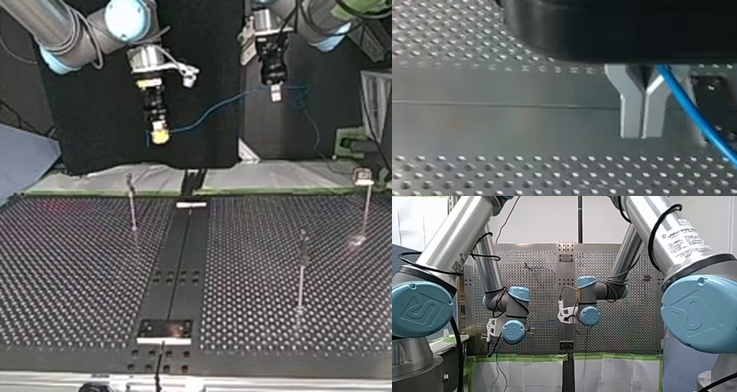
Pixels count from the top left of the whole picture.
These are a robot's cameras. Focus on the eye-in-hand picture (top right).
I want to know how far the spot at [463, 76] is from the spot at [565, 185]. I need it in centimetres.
About 18.1 cm.
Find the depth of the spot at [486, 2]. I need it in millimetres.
About 674 mm.
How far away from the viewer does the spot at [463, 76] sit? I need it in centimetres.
About 60.2 cm.
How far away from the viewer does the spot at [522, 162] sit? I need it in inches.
About 21.5 in.
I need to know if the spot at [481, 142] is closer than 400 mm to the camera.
Nope.
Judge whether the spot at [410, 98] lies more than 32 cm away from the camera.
Yep.
